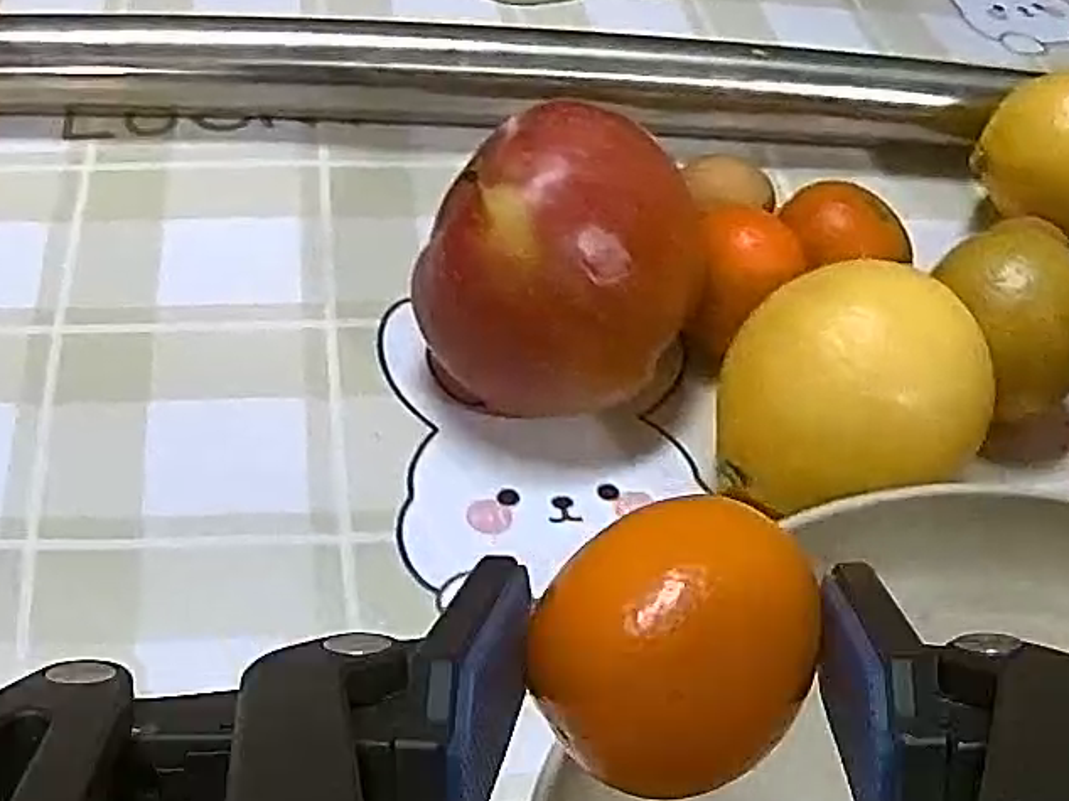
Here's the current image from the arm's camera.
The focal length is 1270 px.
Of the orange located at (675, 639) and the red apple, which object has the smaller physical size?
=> The orange.
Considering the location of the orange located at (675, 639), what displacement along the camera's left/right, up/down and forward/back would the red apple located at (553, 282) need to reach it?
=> Right by 2.3 cm, then down by 4.1 cm, then back by 11.3 cm.
